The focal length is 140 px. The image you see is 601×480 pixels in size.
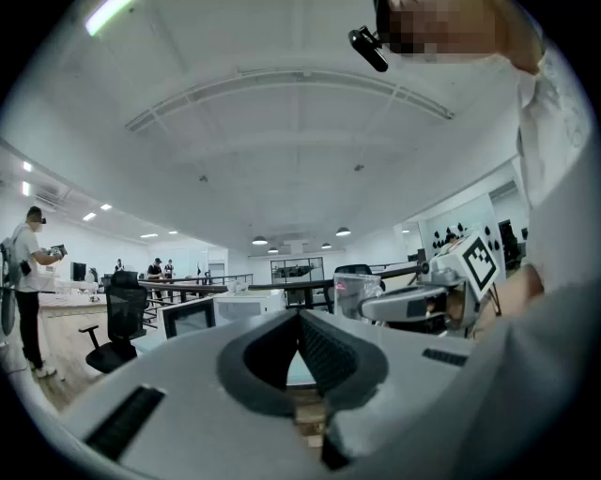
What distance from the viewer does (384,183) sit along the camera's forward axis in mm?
3472

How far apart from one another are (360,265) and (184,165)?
12.151ft

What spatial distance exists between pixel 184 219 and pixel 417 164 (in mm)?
5690

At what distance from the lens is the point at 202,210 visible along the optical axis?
3242mm

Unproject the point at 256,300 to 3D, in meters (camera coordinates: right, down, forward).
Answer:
(-0.246, 0.346, 0.748)

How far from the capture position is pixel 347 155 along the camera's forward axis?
277.4 cm

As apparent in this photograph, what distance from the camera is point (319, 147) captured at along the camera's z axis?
258.0cm

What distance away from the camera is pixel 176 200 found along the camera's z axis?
7.974ft

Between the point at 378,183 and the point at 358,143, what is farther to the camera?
the point at 378,183

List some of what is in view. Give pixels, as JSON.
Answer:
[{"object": "cup", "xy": [358, 292]}]

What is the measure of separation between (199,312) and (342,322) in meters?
0.866

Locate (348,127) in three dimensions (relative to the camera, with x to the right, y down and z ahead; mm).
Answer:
(903, -2104, 2150)

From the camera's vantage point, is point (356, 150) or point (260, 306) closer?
point (260, 306)

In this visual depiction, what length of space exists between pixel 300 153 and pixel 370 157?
5.373ft

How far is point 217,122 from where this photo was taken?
68.34 inches

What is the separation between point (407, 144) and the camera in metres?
2.357

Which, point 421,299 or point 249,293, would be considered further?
point 249,293

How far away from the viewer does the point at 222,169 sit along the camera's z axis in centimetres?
274.6
